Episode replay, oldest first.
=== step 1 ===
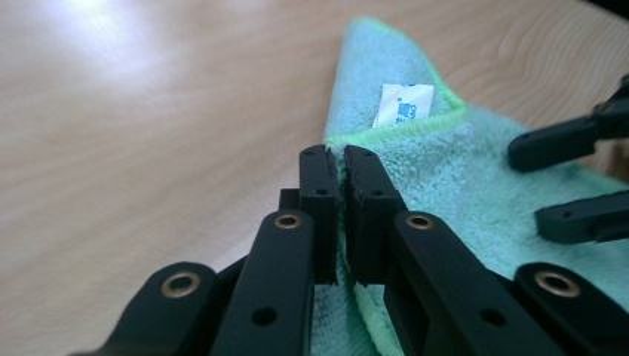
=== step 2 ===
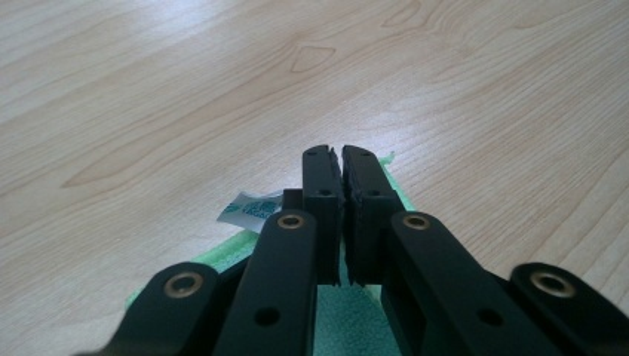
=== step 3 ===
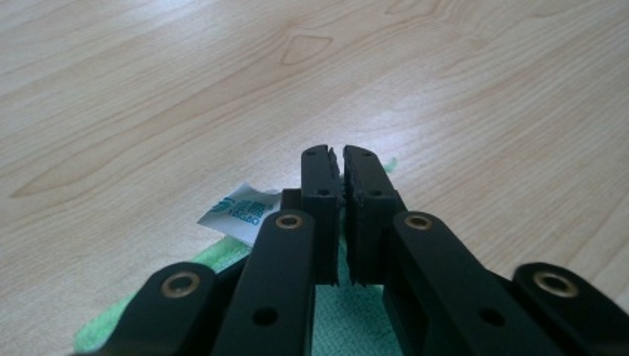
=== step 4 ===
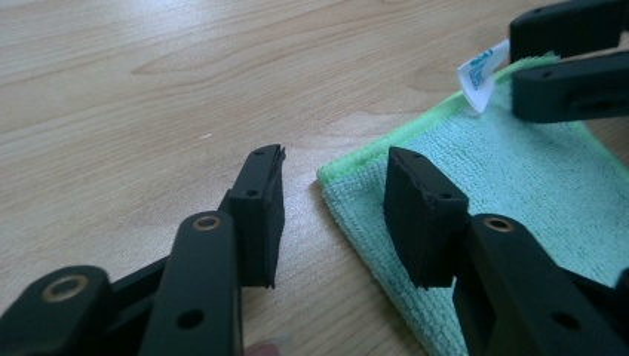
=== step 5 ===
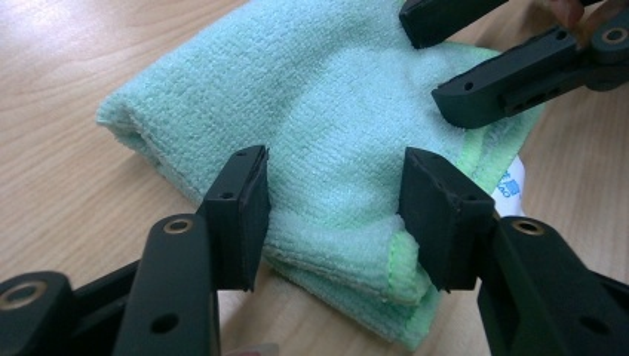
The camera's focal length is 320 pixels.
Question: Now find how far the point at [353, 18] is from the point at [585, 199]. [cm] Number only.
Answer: 11.3

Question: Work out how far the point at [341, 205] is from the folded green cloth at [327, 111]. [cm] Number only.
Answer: 3.2

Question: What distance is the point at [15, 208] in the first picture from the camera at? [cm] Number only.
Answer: 14.0

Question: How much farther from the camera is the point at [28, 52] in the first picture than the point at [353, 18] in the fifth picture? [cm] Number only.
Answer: 7.3

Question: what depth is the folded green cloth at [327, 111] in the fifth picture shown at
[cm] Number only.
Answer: 10.5

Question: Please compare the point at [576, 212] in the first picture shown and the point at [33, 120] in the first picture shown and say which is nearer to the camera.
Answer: point at [576, 212] in the first picture shown

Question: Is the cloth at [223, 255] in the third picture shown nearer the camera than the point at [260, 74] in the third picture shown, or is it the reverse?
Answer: cloth at [223, 255] in the third picture shown

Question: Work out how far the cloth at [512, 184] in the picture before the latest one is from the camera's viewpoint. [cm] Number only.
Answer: 11.8

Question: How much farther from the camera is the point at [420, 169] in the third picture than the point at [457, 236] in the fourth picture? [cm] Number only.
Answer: 7.5

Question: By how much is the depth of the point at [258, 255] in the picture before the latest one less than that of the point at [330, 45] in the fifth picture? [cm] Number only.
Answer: 3.4

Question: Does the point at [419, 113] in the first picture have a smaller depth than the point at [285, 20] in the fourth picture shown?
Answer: no

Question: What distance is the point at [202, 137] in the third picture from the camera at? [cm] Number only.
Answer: 14.3

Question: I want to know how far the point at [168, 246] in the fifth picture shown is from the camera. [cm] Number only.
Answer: 6.2

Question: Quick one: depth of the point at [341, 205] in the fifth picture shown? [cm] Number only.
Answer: 9.5

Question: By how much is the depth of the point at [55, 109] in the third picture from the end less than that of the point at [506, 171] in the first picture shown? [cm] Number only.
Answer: 4.3

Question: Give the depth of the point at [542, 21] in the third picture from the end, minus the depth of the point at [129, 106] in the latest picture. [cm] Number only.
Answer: 10.2

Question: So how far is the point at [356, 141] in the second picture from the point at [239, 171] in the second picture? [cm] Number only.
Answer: 6.2

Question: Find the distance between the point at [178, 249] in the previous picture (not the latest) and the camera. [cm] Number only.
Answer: 6.3

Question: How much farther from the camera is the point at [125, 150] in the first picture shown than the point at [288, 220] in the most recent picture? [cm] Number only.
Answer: 7.1

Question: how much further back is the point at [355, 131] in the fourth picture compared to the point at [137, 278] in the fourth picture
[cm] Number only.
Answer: 6.3

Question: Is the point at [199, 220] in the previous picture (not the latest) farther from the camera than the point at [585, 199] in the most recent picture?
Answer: no

